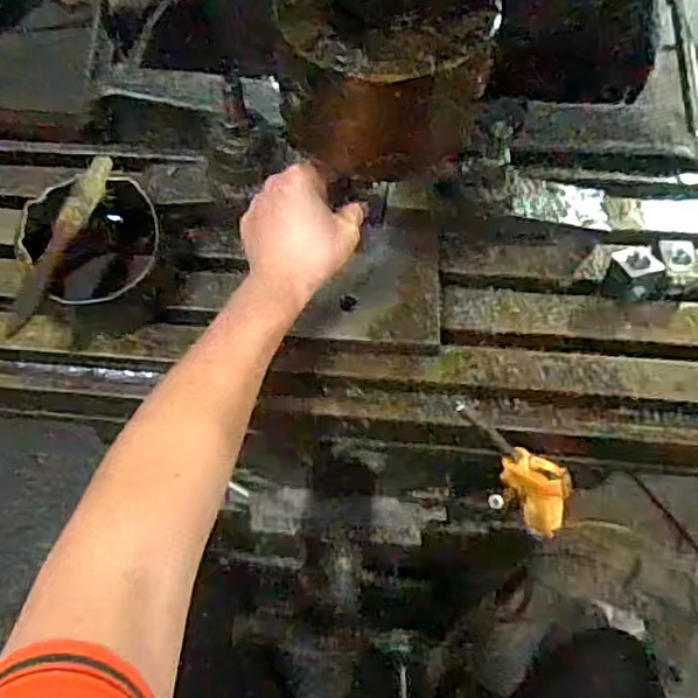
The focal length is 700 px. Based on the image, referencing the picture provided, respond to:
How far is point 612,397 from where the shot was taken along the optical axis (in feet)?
1.667

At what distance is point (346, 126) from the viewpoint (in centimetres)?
50.0

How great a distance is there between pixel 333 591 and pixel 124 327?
0.298m

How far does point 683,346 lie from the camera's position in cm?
52.2

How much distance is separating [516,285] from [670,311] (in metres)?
0.108

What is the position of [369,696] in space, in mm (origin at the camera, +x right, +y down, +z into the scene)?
(14, 300, 613)

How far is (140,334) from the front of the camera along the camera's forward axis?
1.679 ft

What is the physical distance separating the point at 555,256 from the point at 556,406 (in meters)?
0.121

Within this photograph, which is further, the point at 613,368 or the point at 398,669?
the point at 398,669

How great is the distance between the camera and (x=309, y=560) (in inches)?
24.78

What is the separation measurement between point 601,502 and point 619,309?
0.911 metres

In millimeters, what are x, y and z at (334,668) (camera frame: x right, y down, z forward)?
(-16, 277, 611)

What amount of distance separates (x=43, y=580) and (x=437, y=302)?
32.6 cm

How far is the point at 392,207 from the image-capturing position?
521mm

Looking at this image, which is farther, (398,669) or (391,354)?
(398,669)

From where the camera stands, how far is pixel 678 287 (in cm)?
53.1

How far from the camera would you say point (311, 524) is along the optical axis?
0.632 metres

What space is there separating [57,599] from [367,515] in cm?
37.8

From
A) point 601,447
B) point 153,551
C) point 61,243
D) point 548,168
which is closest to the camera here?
point 153,551

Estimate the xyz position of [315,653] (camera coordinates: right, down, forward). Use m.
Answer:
(-0.033, 0.267, 0.617)

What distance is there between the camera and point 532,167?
0.580 meters

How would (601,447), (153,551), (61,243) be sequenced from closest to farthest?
(153,551) < (61,243) < (601,447)
